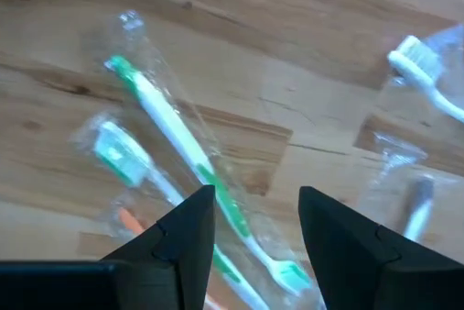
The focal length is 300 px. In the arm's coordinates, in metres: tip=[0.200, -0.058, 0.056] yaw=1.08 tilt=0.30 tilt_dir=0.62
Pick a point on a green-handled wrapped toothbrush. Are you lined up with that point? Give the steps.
Green-handled wrapped toothbrush: pixel (196, 163)
Where the gripper would land: (225, 144)
Error right in the picture ≈ -0.015 m
Error up in the picture ≈ -0.009 m
Picture right, in the arm's axes = (cos(yaw), sin(yaw)) = (cos(1.08), sin(1.08)) = (0.471, 0.882)
Picture up, in the arm's axes = (-sin(yaw), cos(yaw)) = (-0.882, 0.471)
Move = error right × picture right + error up × picture up = -0.015 × (0.471, 0.882) + (-0.009) × (-0.882, 0.471) = (0.001, -0.017) m
Target = tip + move = (0.200, -0.058) + (0.001, -0.017) = (0.201, -0.075) m
Length of the move = √(0.001² + (-0.017)²) = 0.017 m
Lined up (within 0.02 m)? 0.017 < 0.02, so yes
